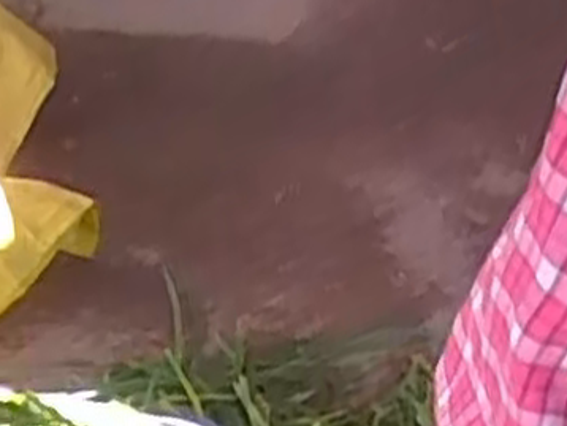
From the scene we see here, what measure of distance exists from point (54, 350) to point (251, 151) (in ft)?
1.13

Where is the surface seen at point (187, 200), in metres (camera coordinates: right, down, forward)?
(-0.097, -0.013, 1.247)

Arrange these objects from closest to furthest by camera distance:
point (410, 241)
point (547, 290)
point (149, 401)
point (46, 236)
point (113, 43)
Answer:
point (547, 290), point (149, 401), point (46, 236), point (410, 241), point (113, 43)

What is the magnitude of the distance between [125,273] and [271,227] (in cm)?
16.1

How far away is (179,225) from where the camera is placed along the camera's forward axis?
121.3 cm

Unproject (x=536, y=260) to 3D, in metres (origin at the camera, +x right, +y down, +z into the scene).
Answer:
(0.062, 0.012, 0.307)

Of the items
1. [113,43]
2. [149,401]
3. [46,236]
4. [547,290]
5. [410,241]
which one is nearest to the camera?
[547,290]

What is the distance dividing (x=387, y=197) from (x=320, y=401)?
32.7 centimetres

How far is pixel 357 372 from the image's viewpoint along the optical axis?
3.608 ft

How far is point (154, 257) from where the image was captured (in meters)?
1.19

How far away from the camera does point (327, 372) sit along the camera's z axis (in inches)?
43.14

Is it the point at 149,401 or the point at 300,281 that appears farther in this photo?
the point at 300,281

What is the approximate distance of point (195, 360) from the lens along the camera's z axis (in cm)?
108.6

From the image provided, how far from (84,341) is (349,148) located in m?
0.41

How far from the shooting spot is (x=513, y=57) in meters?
1.63

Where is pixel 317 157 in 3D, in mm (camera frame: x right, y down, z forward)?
(36, -59, 1338)

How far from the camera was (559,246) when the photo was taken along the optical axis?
0.30 m

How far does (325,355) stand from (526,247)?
0.82 metres

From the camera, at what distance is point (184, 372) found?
105.8 cm

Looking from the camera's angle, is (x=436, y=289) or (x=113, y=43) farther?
(x=113, y=43)

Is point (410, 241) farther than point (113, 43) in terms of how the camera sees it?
No

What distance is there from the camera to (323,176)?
1.31m

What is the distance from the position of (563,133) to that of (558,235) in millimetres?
24
